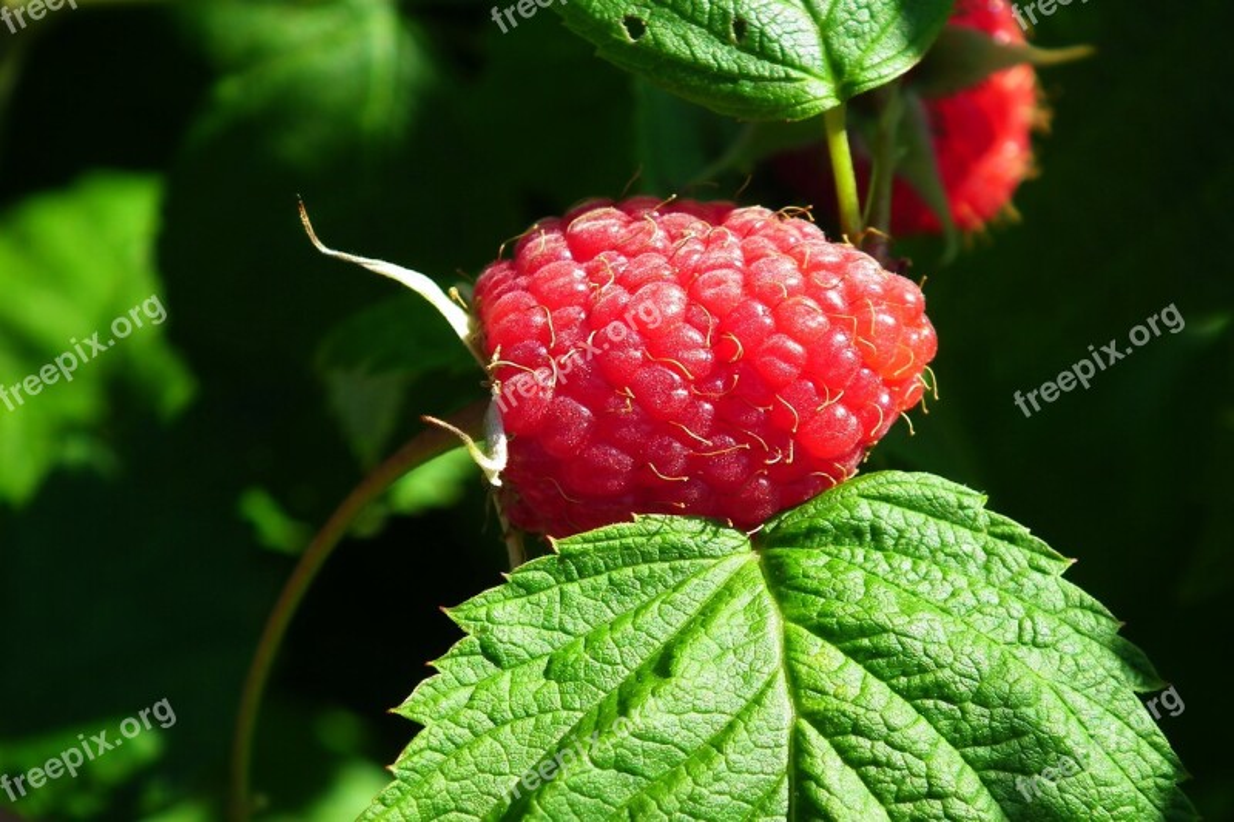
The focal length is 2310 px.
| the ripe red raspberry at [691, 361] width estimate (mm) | 17 |
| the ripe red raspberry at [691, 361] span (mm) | 24 |
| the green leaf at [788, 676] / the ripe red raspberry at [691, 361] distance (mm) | 18 |
